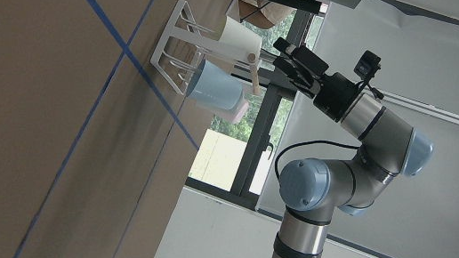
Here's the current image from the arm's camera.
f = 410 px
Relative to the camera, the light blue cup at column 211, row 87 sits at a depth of 73.9 cm.
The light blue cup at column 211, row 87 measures 9.7 cm across.
